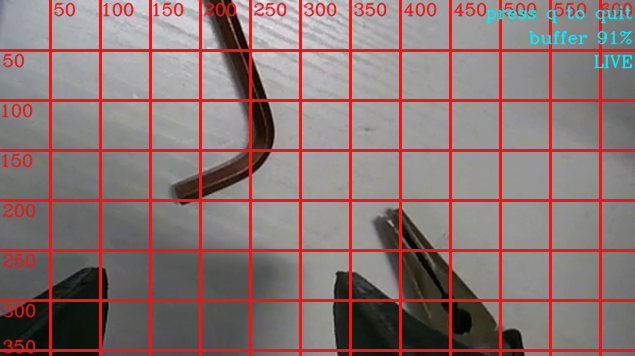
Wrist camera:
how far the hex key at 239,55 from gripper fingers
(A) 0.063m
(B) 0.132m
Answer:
(A) 0.063m
